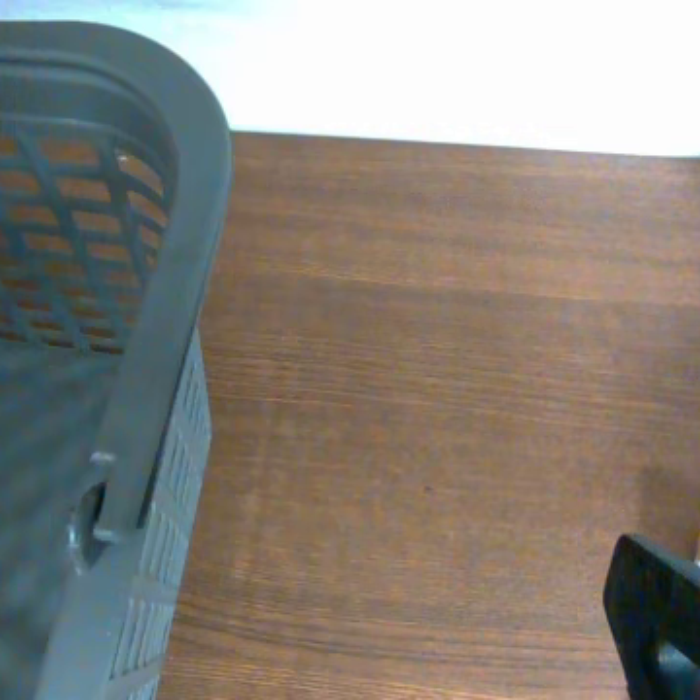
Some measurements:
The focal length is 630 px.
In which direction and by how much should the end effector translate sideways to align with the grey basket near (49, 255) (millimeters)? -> 137mm to the left or so.
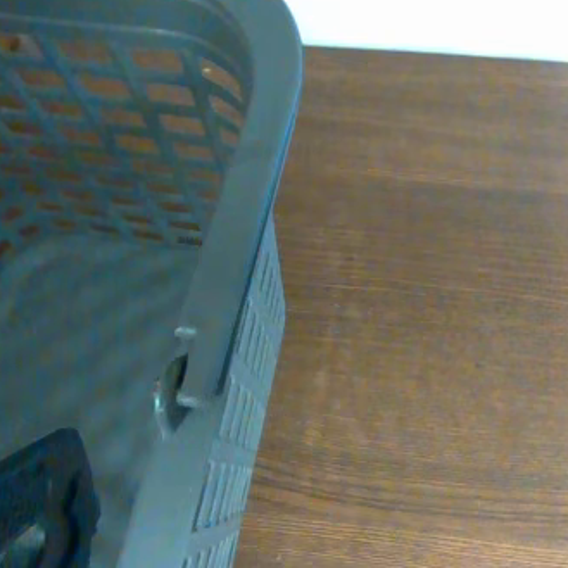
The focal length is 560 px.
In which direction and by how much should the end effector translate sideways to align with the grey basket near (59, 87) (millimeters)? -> 165mm to the left or so.
